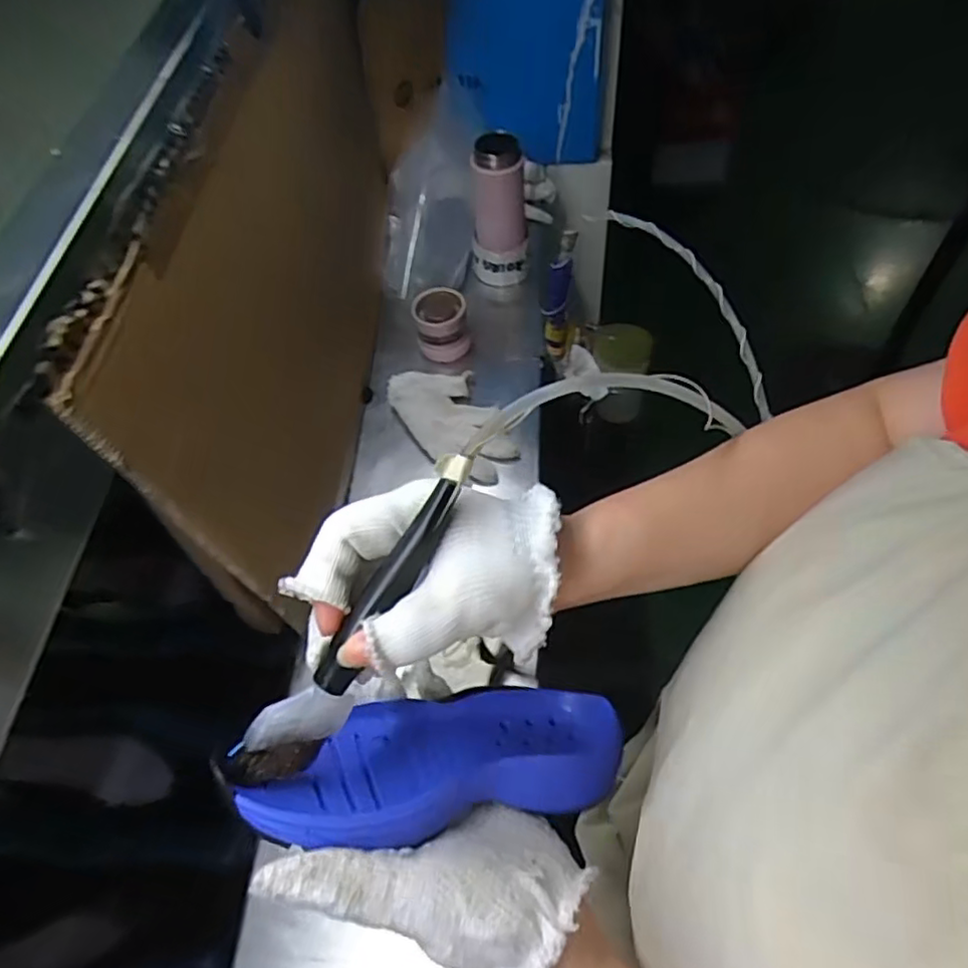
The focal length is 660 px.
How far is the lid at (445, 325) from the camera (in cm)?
83.3
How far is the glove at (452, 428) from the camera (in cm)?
77.4
